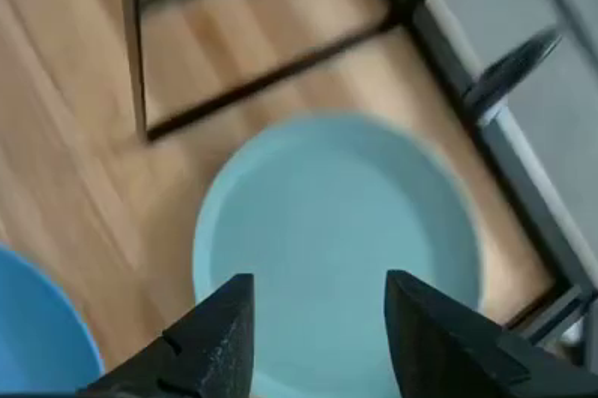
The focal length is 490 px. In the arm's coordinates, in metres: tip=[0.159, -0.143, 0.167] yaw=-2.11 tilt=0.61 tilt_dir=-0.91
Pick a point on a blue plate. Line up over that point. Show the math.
Blue plate: pixel (332, 208)
Going straight down, the gripper lands at: (218, 304)
Gap right in the image: about 0.072 m
Gap up in the image: about 0.062 m
Image right, in the arm's axes = (cos(yaw), sin(yaw)) = (cos(-2.11), sin(-2.11)) = (-0.513, -0.858)
Image up, in the arm's axes = (-sin(yaw), cos(yaw)) = (0.858, -0.513)
Move = gap right * image right + gap up * image up = 0.072 * (-0.513, -0.858) + 0.062 * (0.858, -0.513) = (0.016, -0.094) m
New position = tip + move = (0.159, -0.143) + (0.016, -0.094) = (0.175, -0.237) m
Length of the move = sqrt(0.016^2 + (-0.094)^2) = 0.095 m
Lined up to begin with (within 0.02 m)? 0.095 >= 0.02, so no
